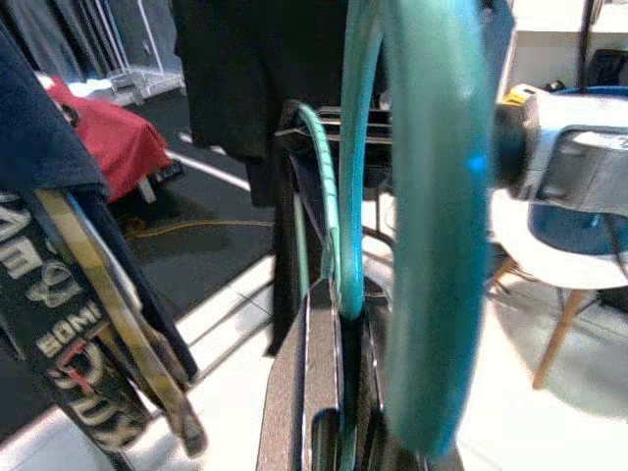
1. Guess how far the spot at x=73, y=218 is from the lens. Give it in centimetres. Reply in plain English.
The distance between the lens and the spot at x=73, y=218 is 40.6 cm.
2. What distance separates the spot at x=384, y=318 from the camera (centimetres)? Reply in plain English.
Looking through the camera, the spot at x=384, y=318 is about 7.9 cm away.
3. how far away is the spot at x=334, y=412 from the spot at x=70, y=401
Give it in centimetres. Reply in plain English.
The estimated distance from the spot at x=334, y=412 to the spot at x=70, y=401 is 55.0 cm.
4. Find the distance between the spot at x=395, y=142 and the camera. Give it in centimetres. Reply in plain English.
Relative to the camera, the spot at x=395, y=142 sits at a depth of 6.1 cm.
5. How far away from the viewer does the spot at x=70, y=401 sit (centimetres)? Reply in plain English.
The z-distance from the camera to the spot at x=70, y=401 is 48.7 cm.
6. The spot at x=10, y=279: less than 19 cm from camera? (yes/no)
No.
